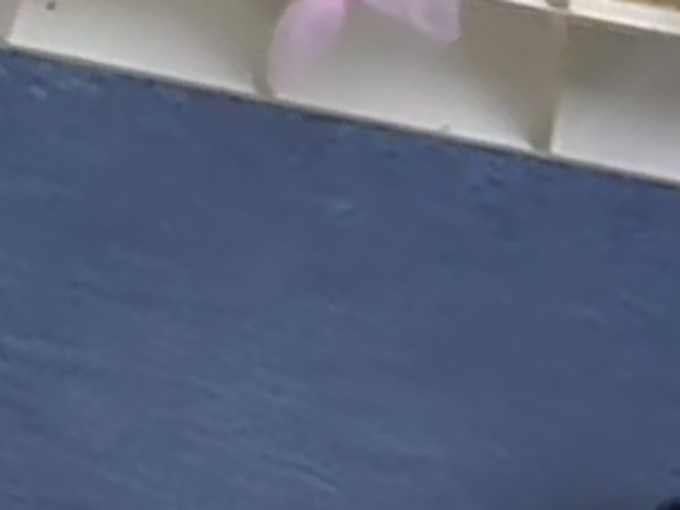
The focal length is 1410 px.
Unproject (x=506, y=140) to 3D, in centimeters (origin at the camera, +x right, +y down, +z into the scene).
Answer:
(17.3, -11.9, 146.4)

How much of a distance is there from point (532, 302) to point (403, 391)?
161 mm

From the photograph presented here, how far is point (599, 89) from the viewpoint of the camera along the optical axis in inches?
56.59

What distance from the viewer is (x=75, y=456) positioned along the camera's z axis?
1.439 meters

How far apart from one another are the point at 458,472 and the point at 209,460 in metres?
0.252

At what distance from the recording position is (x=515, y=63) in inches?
56.71

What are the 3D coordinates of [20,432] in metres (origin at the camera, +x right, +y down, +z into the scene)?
(-0.322, 0.180, 1.451)

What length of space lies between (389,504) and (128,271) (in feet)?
1.190

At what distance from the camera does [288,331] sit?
1456mm

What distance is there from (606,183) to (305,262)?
0.324m

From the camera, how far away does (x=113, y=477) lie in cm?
143.0

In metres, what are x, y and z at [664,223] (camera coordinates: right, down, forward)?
(0.335, -0.032, 1.441)

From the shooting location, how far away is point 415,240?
146.5 cm

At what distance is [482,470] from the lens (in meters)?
1.412

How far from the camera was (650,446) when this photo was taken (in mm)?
1395

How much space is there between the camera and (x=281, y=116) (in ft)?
4.939
